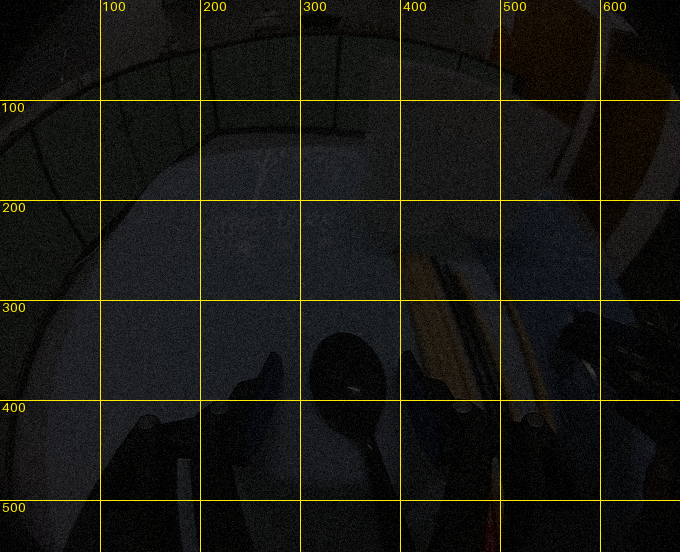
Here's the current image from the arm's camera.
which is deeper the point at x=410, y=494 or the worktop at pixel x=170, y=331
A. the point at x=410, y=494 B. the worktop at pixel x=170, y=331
B
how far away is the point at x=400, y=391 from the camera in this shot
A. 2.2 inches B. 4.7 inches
B
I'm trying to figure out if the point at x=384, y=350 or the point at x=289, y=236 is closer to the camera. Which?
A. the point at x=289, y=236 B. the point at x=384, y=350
B
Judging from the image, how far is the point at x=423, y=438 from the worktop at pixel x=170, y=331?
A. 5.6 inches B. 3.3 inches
A
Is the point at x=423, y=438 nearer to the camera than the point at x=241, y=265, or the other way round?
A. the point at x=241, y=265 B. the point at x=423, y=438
B
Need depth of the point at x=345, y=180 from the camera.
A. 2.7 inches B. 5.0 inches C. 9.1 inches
C
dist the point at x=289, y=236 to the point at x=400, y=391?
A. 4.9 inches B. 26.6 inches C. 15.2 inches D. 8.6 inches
A
